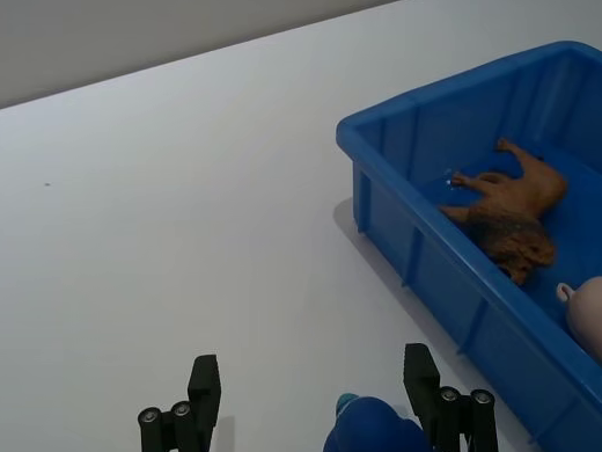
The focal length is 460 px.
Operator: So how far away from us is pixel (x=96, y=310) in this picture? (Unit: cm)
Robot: 24.5 cm
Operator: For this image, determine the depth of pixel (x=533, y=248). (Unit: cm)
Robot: 22.9 cm
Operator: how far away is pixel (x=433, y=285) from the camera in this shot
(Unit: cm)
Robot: 22.5 cm
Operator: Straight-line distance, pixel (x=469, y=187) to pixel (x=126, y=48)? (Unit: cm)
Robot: 32.9 cm
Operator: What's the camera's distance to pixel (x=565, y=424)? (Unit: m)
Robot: 0.173 m
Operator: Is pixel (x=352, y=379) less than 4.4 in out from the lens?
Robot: No
